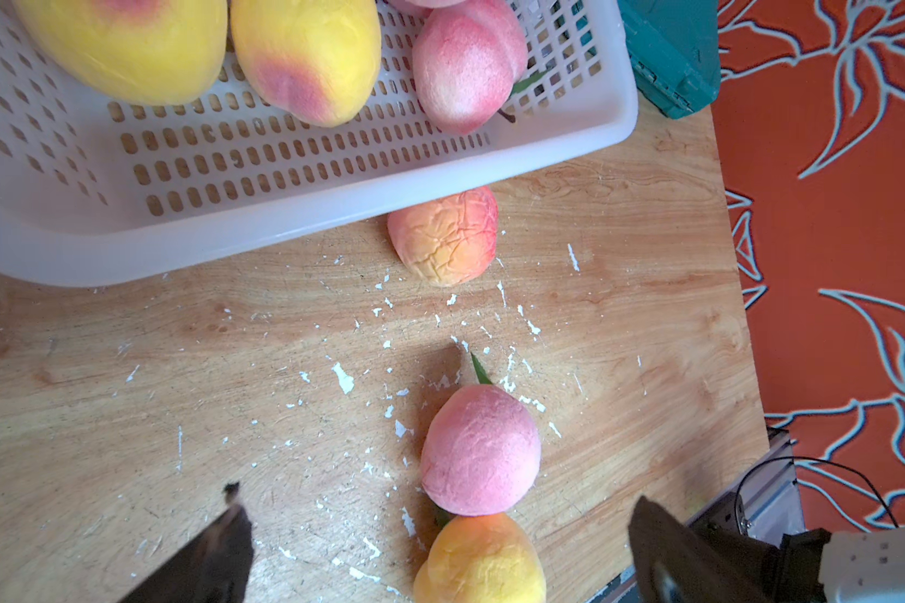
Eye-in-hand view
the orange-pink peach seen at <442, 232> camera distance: 22.1 cm
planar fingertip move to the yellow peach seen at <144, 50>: left: 11.5 cm and up: 11.1 cm
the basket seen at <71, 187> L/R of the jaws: left
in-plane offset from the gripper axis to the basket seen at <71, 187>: left: 14.2 cm and up: 6.5 cm
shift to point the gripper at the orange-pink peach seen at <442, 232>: right: 0.9 cm and up: 3.1 cm
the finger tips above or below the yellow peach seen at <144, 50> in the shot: below
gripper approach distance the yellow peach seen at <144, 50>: 11.7 cm
